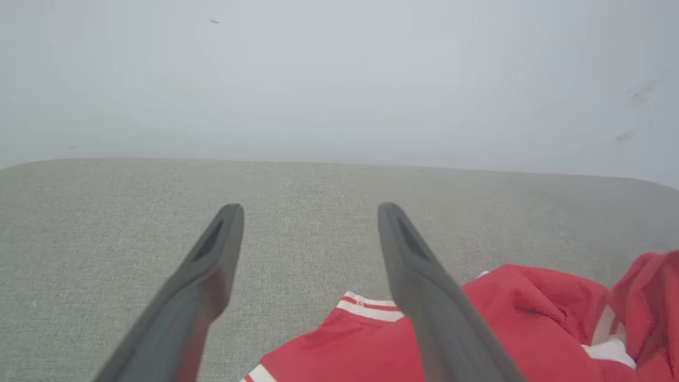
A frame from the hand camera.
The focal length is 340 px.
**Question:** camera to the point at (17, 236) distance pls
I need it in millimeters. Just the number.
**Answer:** 291

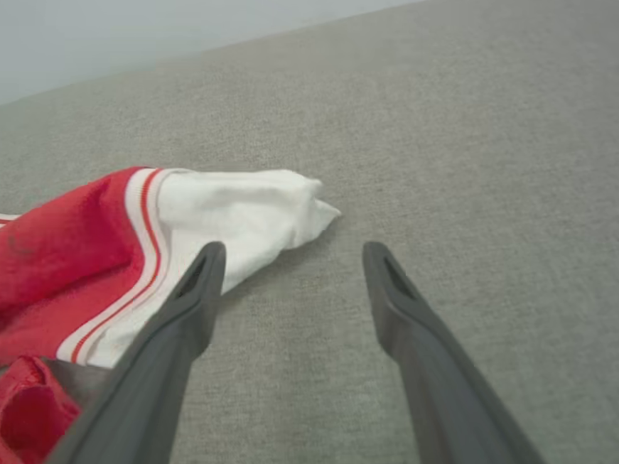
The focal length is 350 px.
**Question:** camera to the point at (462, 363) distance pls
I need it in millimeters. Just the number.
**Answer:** 71

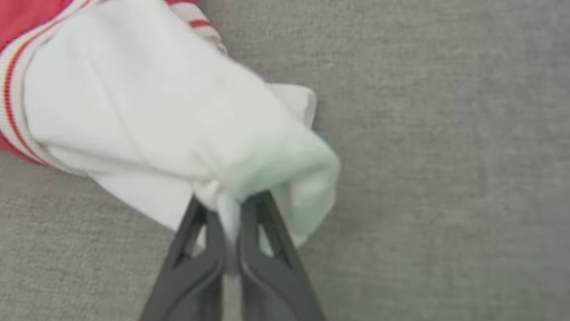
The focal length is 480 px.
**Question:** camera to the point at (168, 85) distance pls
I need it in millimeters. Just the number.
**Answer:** 106

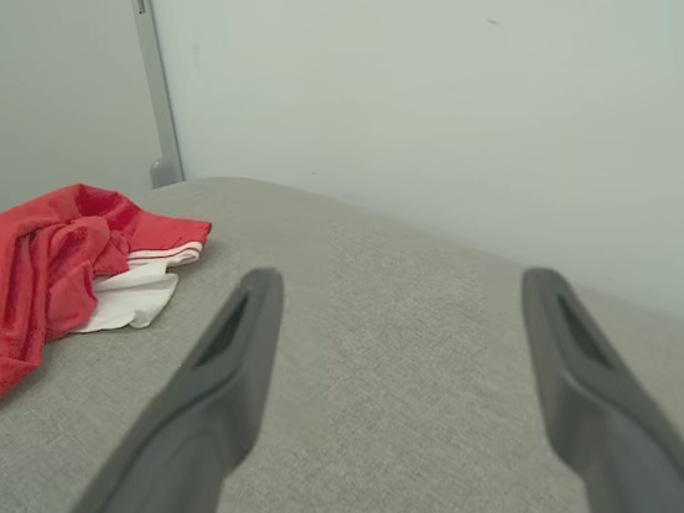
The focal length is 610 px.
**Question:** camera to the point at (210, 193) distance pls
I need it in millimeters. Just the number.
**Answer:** 635

